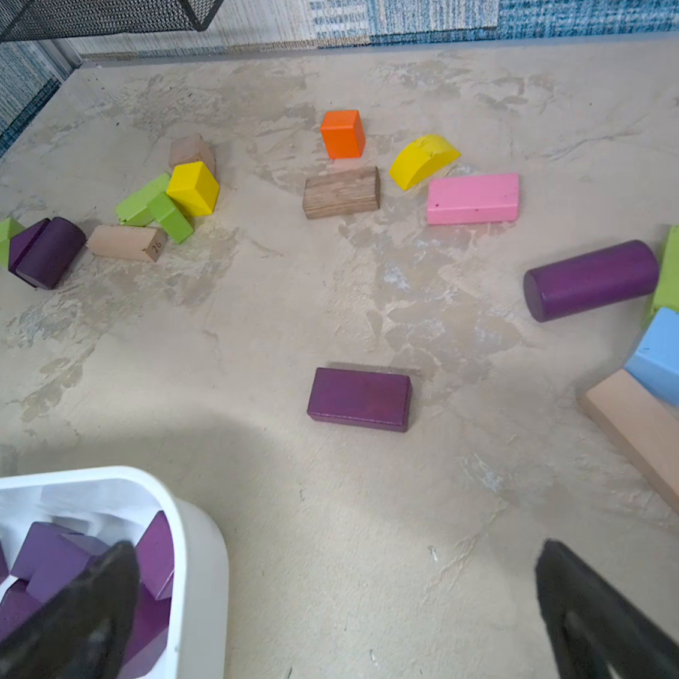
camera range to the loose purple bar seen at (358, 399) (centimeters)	24.0
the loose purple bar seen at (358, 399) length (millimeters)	61
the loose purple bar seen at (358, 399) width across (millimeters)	34
